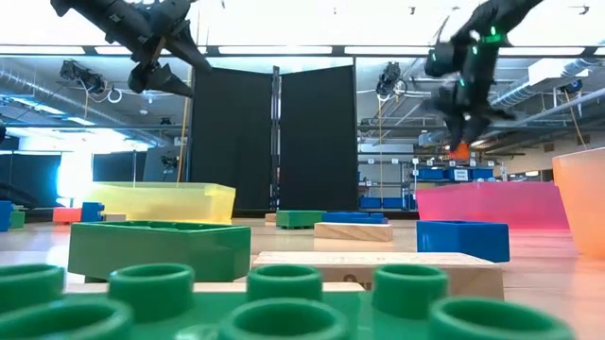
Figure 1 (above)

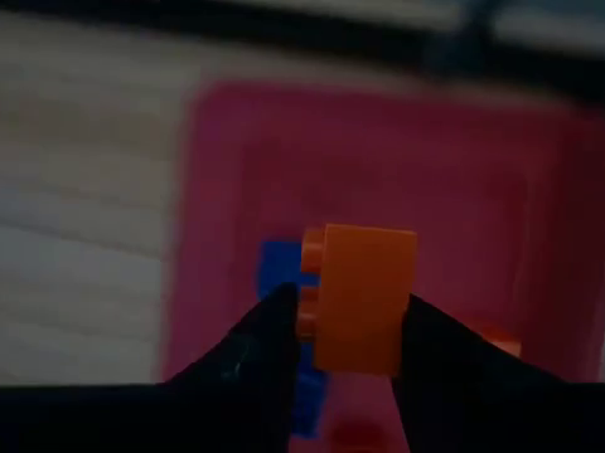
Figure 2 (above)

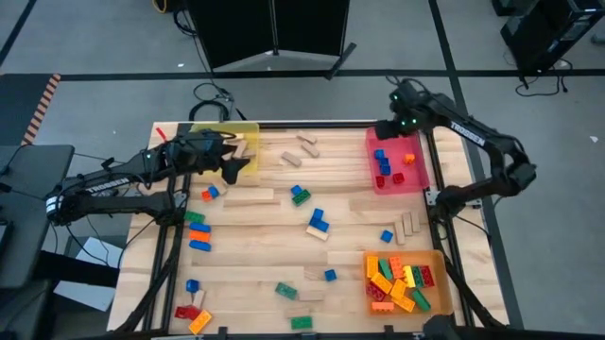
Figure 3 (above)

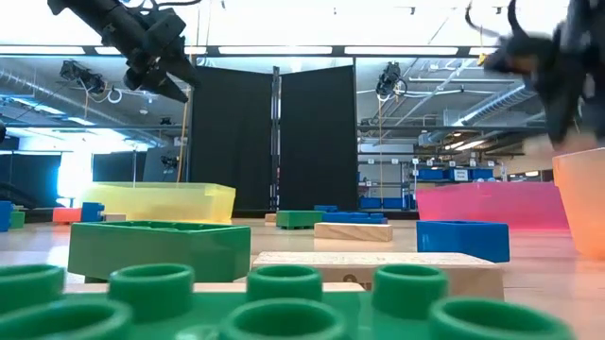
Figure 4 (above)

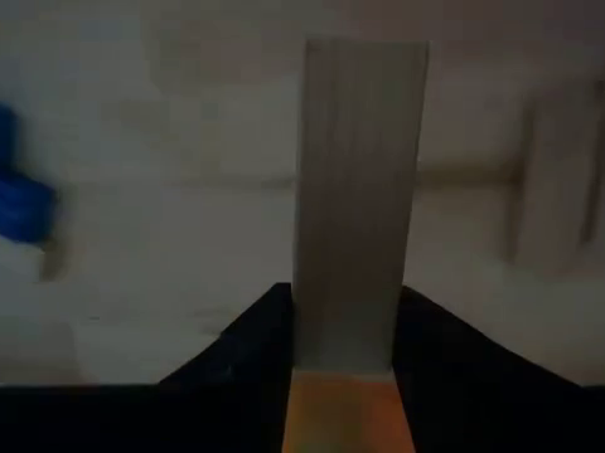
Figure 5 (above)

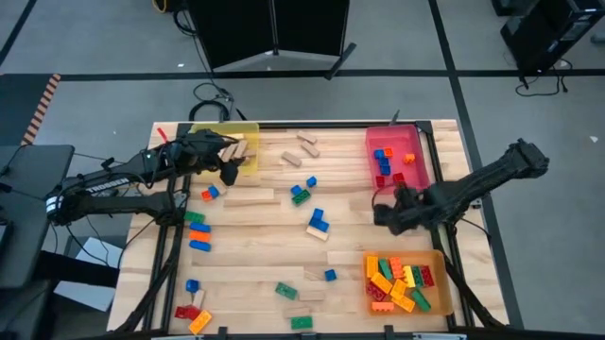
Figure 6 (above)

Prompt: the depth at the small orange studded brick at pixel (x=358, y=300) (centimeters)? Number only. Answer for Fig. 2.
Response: 9

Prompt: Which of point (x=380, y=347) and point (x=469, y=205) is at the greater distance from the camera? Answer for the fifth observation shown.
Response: point (x=469, y=205)

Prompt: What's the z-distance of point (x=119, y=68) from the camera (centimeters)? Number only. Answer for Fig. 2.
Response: 25

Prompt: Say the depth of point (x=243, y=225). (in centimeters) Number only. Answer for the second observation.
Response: 25

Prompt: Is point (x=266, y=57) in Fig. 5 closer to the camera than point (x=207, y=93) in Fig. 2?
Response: yes

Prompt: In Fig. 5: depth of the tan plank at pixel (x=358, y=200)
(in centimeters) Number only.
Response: 9

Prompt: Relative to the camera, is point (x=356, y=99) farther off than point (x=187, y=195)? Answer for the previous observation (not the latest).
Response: no

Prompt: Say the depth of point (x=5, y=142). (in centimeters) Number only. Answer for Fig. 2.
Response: 26

